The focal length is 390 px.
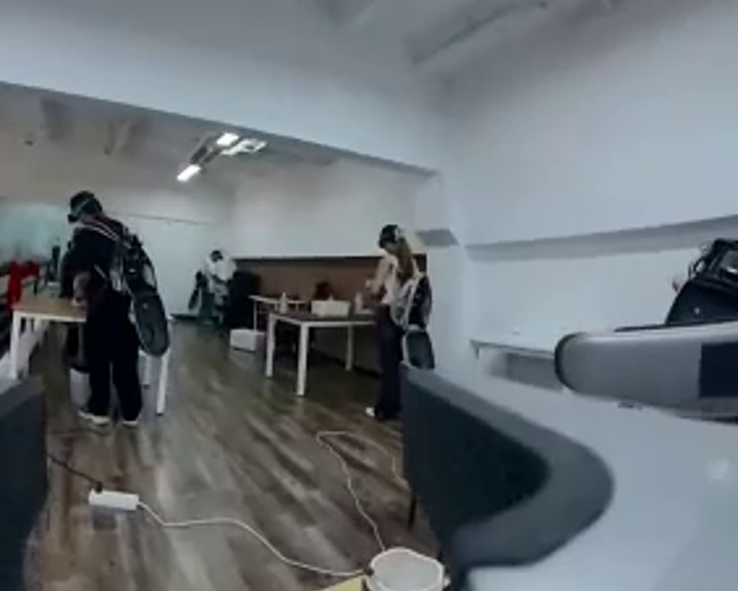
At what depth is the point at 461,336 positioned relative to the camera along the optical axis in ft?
12.839

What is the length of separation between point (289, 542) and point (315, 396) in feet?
7.960

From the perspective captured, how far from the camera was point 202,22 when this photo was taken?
2.257m

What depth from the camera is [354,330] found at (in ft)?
18.022

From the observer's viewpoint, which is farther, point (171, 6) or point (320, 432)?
point (320, 432)

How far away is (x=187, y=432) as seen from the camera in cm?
267.7

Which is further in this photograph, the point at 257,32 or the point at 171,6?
the point at 257,32

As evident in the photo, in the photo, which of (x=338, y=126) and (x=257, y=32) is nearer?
(x=257, y=32)

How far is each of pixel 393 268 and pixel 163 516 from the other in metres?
2.510

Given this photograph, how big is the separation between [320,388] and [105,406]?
7.890 ft

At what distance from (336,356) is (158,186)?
12.270 feet

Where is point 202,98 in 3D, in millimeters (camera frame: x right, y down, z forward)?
(-1106, -1364, 2331)

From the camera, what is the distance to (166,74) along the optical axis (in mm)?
2139

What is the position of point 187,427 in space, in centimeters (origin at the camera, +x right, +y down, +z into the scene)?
(-127.2, 104.4, 276.5)

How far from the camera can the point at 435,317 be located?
4.111 m

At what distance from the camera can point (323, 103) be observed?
299.7 cm

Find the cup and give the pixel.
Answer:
[399, 576]

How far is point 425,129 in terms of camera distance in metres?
3.776
